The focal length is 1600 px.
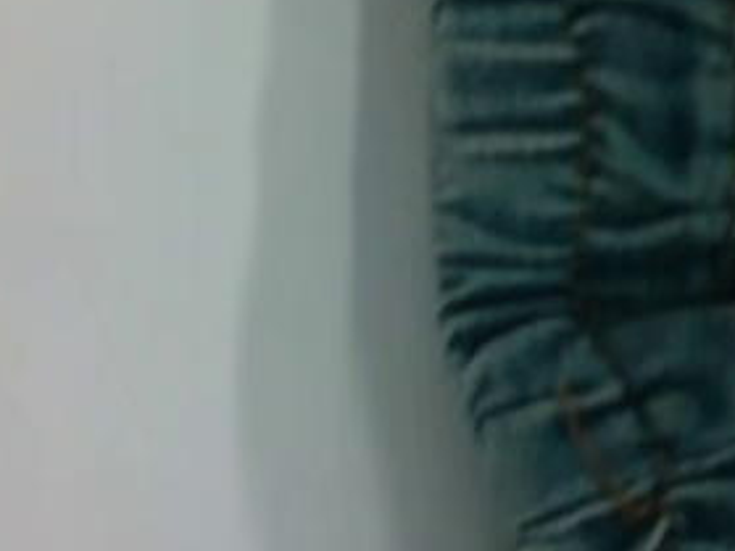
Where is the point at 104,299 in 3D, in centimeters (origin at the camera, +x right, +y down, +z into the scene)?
(-3.1, 0.3, 19.5)

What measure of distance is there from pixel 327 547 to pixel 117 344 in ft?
0.119

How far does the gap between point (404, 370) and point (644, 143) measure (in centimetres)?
4.7

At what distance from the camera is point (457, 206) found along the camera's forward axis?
21.4 centimetres

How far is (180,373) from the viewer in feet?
0.647

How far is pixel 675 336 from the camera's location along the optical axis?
0.216 m

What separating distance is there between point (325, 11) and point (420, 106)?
0.058ft

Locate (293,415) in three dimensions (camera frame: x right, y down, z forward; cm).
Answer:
(-0.9, 1.7, 20.2)

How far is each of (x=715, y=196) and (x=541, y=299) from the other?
3.0cm

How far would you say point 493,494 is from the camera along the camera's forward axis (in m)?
0.209

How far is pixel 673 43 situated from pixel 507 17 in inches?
0.99

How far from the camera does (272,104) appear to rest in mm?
208

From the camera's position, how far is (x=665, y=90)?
0.223 m

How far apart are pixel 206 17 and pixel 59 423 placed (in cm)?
5.4

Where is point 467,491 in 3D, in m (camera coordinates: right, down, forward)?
(0.013, 0.028, 0.211)

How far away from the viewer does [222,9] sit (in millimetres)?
207

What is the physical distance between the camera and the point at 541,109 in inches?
8.54

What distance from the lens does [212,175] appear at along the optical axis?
0.203m
